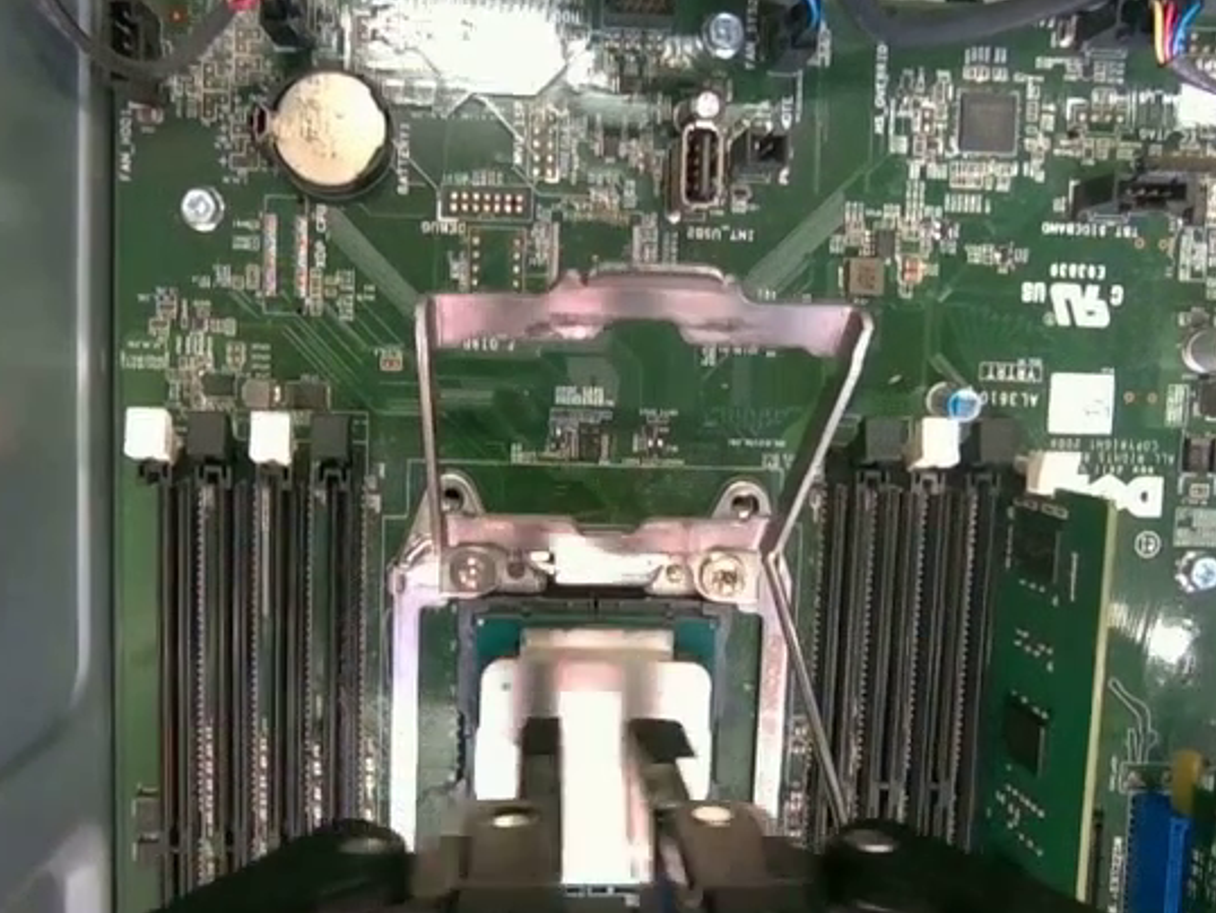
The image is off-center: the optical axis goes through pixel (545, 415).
Tell me the coordinates of the chip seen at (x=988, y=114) in the camera's frame of reference, where the axes are x right, y down, z forward, in mm.
Answer: [85, -58, 171]
